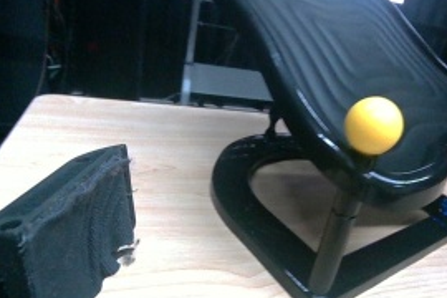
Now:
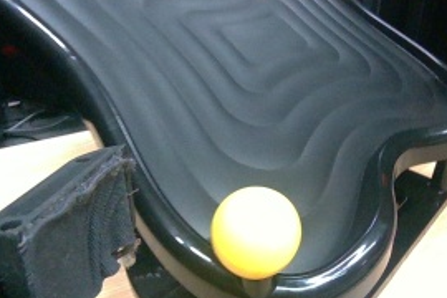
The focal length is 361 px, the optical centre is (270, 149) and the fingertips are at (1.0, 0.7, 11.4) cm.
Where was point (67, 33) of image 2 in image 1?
out of view
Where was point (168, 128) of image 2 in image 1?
[303, 73]
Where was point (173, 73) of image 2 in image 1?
[307, 46]
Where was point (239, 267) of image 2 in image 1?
[356, 142]
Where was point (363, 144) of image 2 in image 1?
[426, 135]
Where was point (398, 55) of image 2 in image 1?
out of view
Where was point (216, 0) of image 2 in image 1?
[334, 16]
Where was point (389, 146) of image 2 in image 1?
[446, 137]
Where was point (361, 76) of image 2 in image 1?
[428, 95]
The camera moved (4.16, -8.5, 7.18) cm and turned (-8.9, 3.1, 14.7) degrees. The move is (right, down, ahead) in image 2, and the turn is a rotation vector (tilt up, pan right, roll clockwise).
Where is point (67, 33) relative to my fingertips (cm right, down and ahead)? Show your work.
Same point in image 1: out of view, so can't triangulate
Estimated depth ≈ 18.5 cm
Right of the camera = (x - centre x) * depth / focal length = (67 - 270) * 18.5 / 361 = -10.4 cm
Down from the camera = (y - centre y) * depth / focal length = (33 - 149) * 18.5 / 361 = -5.9 cm
Offset = (right, down, depth) - fingertips = (-10.4, -5.9, 18.5) - (1.0, 0.7, 11.4) = (-11.4, -6.6, 7.1) cm
Would closing now pinch that exact spot? no
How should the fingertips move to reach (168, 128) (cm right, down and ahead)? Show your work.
Same point in image 1: (303, 73)
Lens distortion: small
Corrected for the turn = (303, 73) rotated by (8.9, -3.1, -14.7) degrees = (256, 9)
Shift in y = 9 - 128 = -119 px
Pixels from centre = 9 - 149 = -140 px
Depth = (focal length * move down - pixels from centre * move ahead) / shift = (361 * (-8.5) - (-140) * 7.18) / (-119) = (-3068.5 - (-1005.2)) / (-119) = -2063.3 / (-119) = 17.3 cm
Right of the camera = (x - centre x) * depth / focal length = (168 - 270) * 17.3 / 361 = -4.9 cm
Down from the camera = (y - centre y) * depth / focal length = (128 - 149) * 17.3 / 361 = -1.0 cm
Offset = (right, down, depth) - fingertips = (-4.9, -1.0, 17.3) - (1.0, 0.7, 11.4) = (-5.9, -1.7, 5.9) cm
Would closing now pinch that exact spot? no
